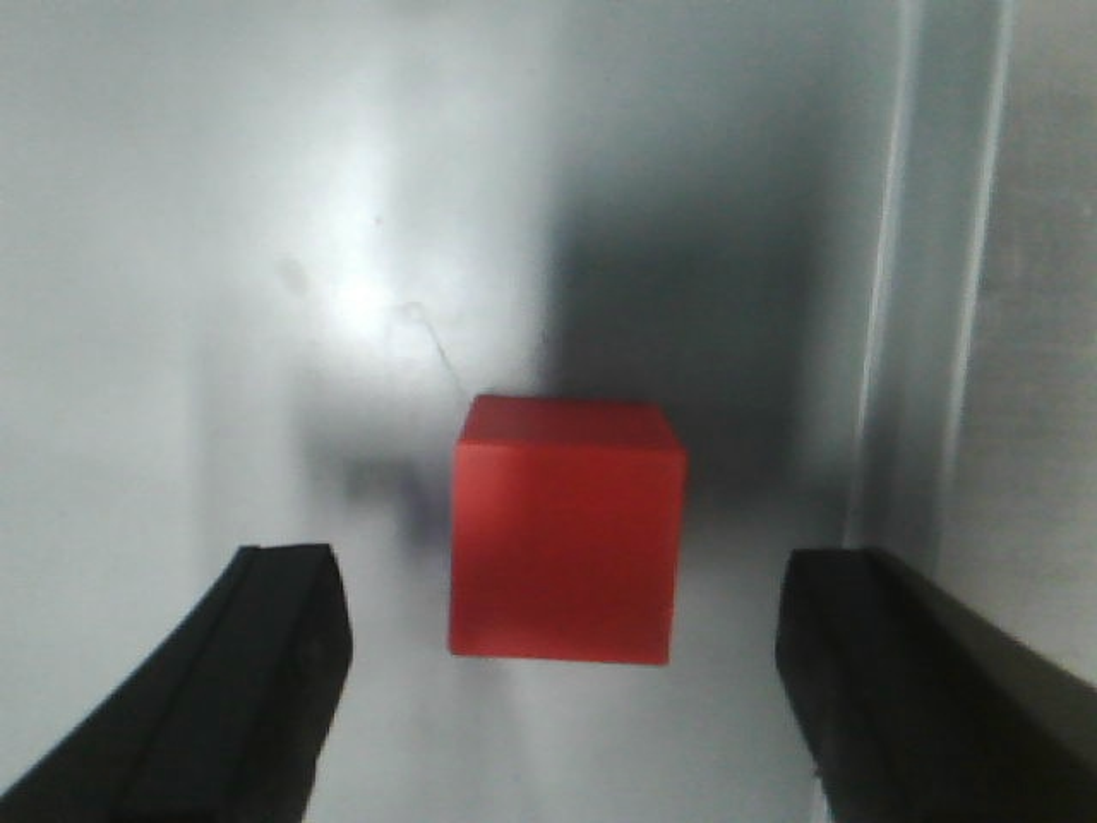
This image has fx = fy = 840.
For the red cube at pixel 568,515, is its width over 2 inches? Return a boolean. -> False
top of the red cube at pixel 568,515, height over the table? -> Approx. 1.5 inches.
